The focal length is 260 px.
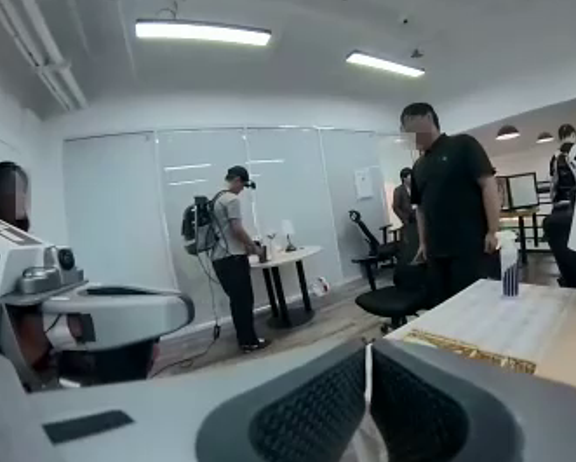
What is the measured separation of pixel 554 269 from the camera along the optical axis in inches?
81.30

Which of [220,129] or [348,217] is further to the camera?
[348,217]

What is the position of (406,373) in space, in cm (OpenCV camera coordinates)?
(3.8, 5.0, 7.9)

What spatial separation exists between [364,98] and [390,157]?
3.735 feet

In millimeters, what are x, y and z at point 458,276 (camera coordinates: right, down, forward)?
(903, 265, 1217)

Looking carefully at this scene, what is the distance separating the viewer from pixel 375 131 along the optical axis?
13.568 ft

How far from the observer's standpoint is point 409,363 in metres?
0.081

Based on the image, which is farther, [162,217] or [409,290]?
[162,217]

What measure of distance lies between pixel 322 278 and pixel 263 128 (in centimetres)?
220.7

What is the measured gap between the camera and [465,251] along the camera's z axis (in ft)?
3.840

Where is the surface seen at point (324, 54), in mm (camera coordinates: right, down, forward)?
(420, -2680, 3558)

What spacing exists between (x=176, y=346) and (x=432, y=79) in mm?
5489

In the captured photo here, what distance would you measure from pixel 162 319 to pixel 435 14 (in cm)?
442.2

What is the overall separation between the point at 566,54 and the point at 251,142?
4.349 meters

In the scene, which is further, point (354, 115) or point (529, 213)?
point (354, 115)

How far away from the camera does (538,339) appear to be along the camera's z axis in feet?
1.472

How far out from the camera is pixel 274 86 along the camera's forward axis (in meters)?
3.561

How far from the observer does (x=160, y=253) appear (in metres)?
3.140

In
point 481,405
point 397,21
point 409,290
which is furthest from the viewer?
point 397,21

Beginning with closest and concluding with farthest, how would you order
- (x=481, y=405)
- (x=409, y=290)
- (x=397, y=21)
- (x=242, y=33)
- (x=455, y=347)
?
1. (x=481, y=405)
2. (x=455, y=347)
3. (x=409, y=290)
4. (x=242, y=33)
5. (x=397, y=21)

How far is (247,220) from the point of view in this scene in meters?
3.442

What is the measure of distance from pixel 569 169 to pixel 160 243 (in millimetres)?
4147

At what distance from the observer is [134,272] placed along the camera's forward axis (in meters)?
3.045
